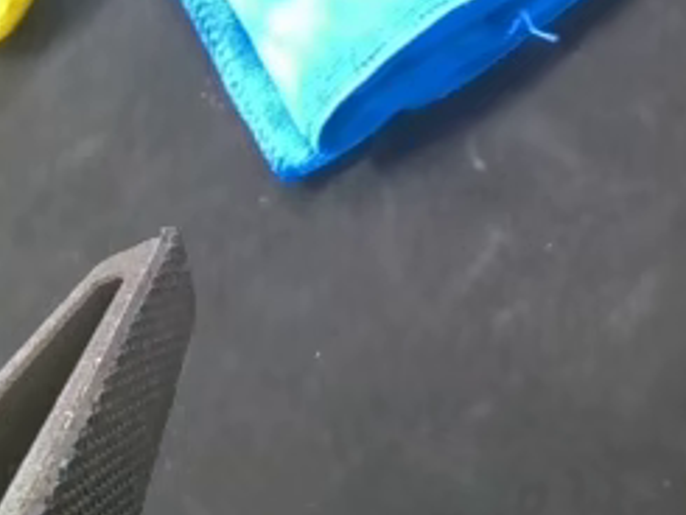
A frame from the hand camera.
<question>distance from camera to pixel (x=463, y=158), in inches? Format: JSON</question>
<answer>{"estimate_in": 10.6}</answer>
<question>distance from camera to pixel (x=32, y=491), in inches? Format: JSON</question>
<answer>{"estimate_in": 3.4}</answer>
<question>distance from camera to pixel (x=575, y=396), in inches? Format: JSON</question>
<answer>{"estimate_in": 9.0}</answer>
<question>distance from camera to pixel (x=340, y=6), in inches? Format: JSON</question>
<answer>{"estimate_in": 10.5}</answer>
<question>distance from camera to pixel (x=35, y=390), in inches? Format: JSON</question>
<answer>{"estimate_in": 4.0}</answer>
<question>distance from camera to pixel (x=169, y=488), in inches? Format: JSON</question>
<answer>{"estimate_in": 10.9}</answer>
